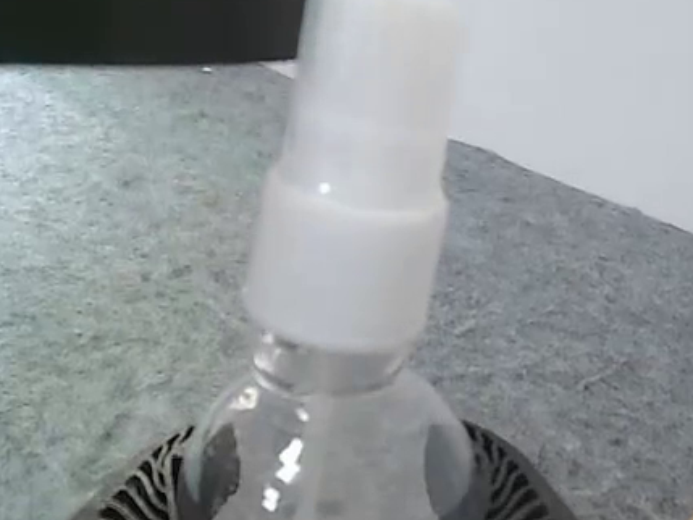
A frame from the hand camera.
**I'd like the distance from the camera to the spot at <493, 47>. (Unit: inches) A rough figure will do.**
approx. 19 inches

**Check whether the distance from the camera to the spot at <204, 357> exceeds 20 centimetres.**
yes

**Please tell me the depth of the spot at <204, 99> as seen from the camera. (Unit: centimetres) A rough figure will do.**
approx. 57 centimetres

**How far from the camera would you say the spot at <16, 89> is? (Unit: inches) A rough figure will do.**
approx. 22 inches

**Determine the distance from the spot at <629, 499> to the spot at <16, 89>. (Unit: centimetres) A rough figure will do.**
approx. 51 centimetres

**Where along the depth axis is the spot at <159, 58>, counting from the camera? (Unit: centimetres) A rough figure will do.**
approx. 12 centimetres

